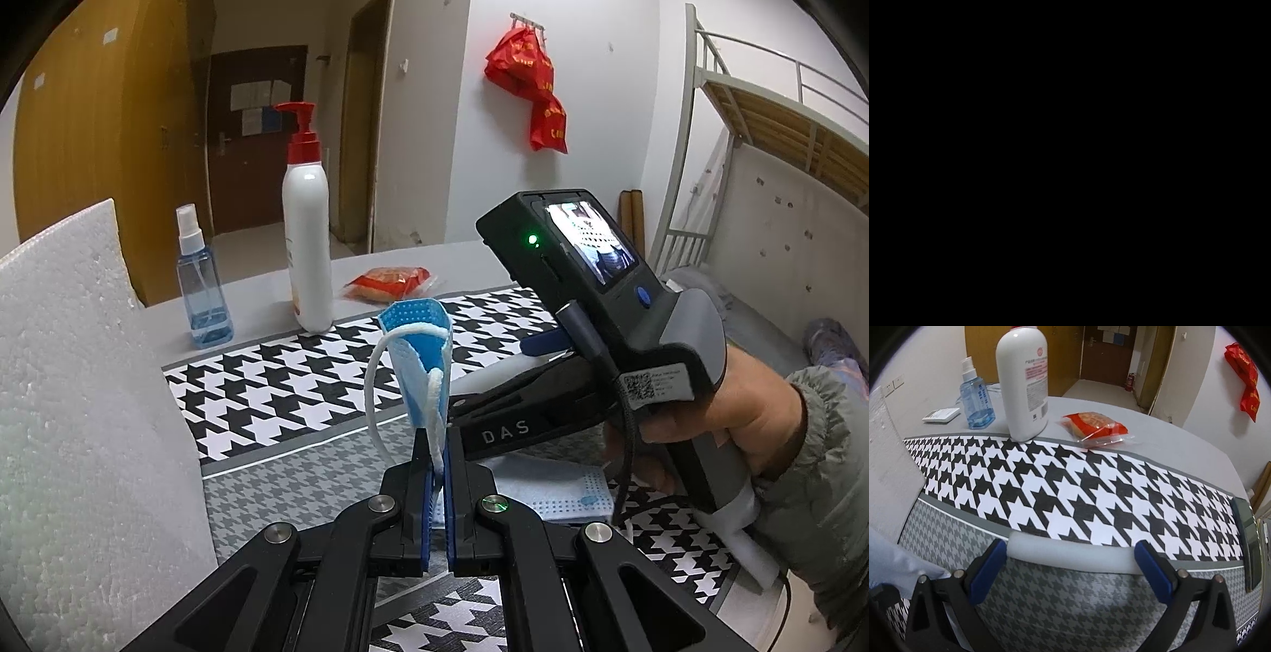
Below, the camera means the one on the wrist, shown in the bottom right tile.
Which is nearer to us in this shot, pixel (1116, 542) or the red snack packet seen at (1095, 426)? Pixel (1116, 542)
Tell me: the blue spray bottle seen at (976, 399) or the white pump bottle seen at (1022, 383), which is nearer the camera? The white pump bottle
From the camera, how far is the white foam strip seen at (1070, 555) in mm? 96 millimeters
